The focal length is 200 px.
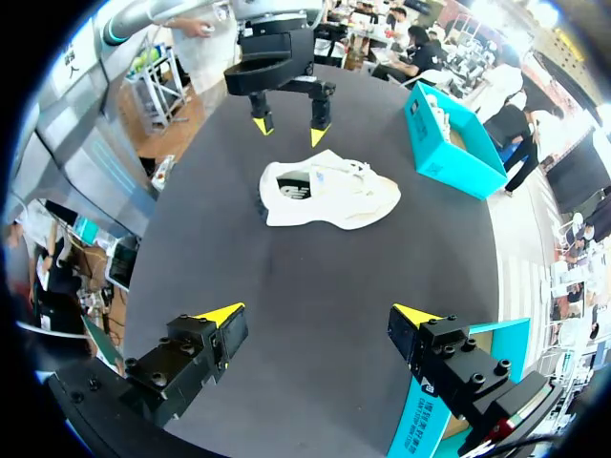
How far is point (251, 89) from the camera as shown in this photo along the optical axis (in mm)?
148

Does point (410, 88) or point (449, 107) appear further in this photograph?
point (410, 88)

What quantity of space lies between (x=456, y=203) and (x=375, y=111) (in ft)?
1.344

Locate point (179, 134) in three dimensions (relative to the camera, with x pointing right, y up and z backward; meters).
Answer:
(-1.295, 0.938, -1.367)

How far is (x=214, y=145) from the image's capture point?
0.445 metres

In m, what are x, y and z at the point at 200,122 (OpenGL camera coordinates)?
(-1.100, 1.046, -1.424)

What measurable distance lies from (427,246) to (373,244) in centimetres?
14.2

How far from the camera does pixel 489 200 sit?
534 millimetres

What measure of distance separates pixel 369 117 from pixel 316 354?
66.9cm

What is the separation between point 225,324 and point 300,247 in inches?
11.90

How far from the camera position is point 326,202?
0.329m

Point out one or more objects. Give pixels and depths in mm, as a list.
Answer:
- teal box [453,134]: 620 mm
- shoe [329,196]: 317 mm

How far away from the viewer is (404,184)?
47.8 cm

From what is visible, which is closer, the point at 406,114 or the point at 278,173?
the point at 278,173

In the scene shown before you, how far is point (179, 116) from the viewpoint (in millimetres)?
1458

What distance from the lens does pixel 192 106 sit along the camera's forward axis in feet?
4.999

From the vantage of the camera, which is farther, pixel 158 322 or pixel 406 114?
pixel 406 114

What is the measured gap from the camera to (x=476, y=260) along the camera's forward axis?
1.432ft
